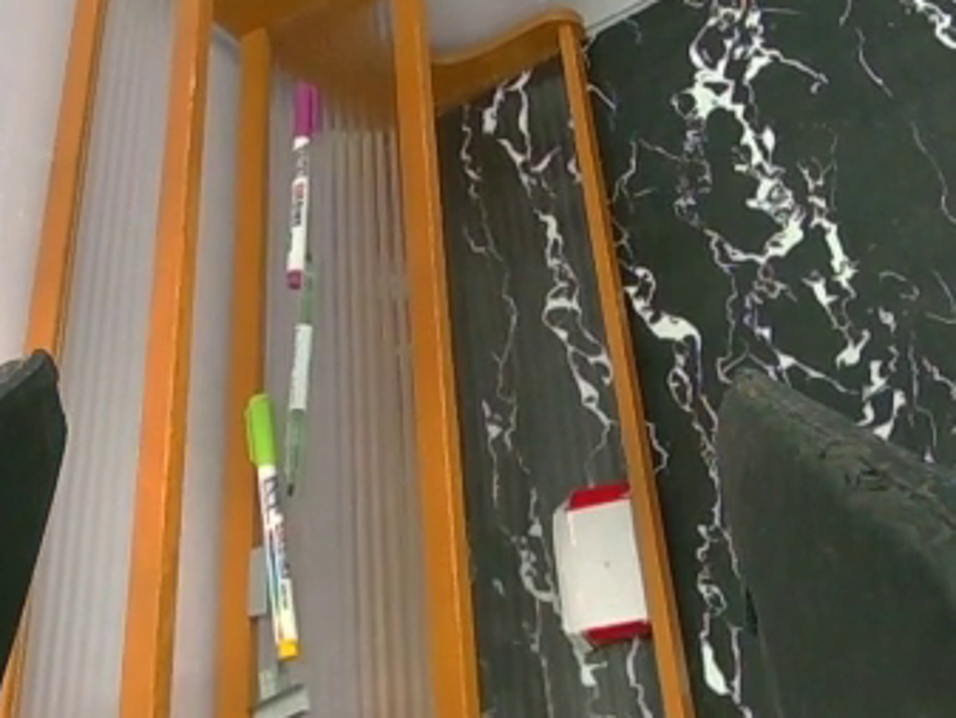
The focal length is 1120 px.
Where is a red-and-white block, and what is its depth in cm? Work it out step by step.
Position in the image: (597, 537)
Edge pixels: (585, 488), (610, 642)
Size in pixels = sqrt((610 - 585)^2 + (642 - 488)^2) = 156 px
Physical size ≈ 8.1 cm
Distance = focal length * physical size / size in pixels = 1120 * 8.1 / 156 = 58.2 cm
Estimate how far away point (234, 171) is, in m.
0.699
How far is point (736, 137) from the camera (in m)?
0.670
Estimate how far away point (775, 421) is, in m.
0.125
